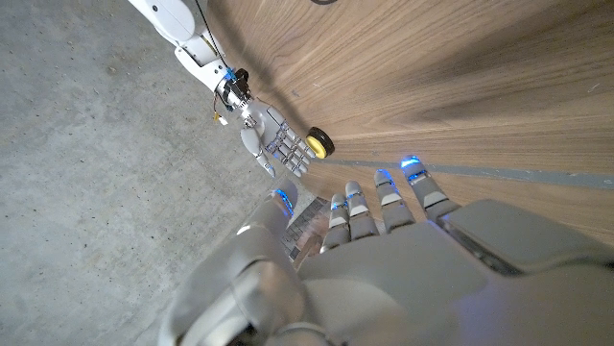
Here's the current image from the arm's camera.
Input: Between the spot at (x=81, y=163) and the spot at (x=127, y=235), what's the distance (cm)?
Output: Measured in 3D, the distance from the spot at (x=81, y=163) to the spot at (x=127, y=235) is 25.9 cm.
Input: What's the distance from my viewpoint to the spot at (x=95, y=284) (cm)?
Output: In this image, the depth of the spot at (x=95, y=284) is roughly 74.5 cm.
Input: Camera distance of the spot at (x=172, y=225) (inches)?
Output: The depth of the spot at (x=172, y=225) is 33.0 in.
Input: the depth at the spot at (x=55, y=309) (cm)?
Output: Relative to the camera, the spot at (x=55, y=309) sits at a depth of 70.1 cm.
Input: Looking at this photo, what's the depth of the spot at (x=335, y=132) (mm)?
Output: Looking through the camera, the spot at (x=335, y=132) is about 509 mm away.
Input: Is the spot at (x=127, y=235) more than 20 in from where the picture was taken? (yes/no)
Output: Yes
